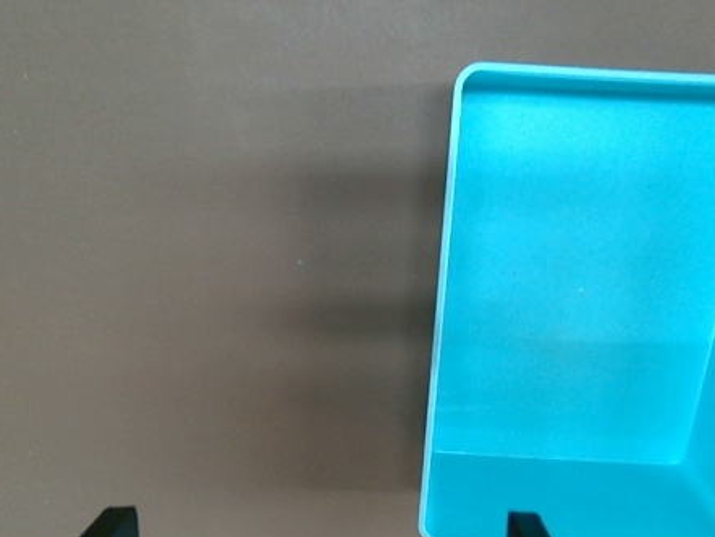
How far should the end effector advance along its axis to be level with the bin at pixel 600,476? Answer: About 33.6 centimetres
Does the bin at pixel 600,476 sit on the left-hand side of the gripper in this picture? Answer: No
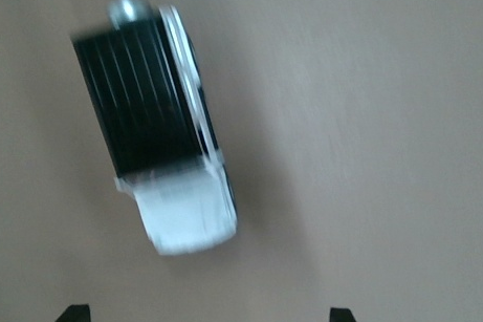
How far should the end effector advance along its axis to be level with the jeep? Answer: About 2.9 centimetres
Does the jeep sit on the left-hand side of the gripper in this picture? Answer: Yes
